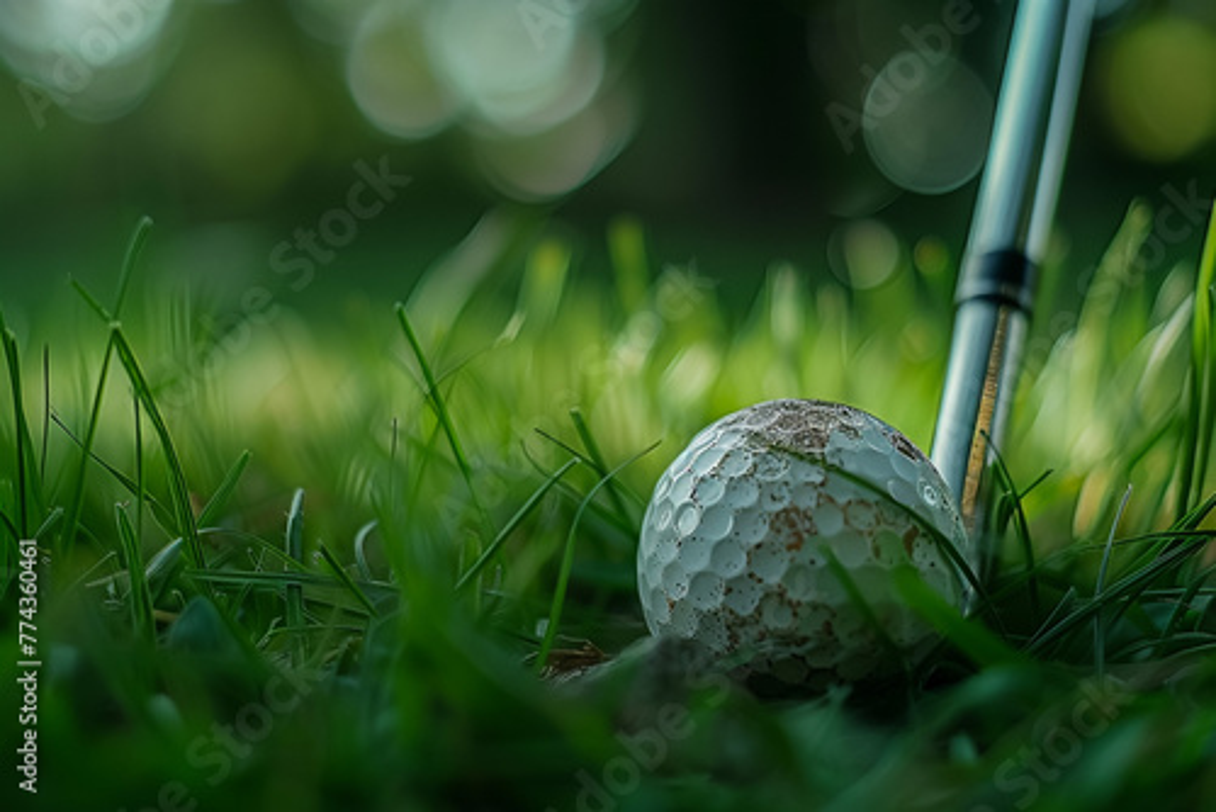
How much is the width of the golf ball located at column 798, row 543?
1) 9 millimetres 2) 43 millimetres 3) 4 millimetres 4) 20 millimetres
2)
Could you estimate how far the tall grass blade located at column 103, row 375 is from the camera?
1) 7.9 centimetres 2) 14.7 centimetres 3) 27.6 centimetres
3)
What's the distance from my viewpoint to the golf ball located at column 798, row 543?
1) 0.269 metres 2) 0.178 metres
1)
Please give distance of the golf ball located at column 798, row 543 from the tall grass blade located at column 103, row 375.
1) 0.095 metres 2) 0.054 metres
1)
